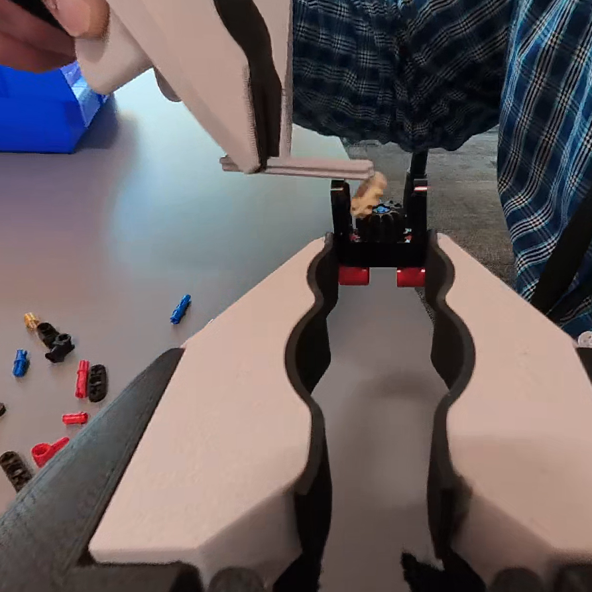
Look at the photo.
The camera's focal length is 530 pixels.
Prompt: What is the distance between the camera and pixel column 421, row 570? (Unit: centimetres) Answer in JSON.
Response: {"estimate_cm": 21.7}

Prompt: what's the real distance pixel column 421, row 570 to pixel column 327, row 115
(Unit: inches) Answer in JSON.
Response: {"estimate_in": 12.2}

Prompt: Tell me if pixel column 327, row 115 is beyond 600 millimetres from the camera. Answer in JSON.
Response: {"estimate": false}

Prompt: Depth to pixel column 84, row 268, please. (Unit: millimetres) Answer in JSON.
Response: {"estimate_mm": 386}

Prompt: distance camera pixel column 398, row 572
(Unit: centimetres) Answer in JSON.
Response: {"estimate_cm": 21.9}

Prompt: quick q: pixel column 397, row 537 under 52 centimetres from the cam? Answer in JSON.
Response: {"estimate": true}

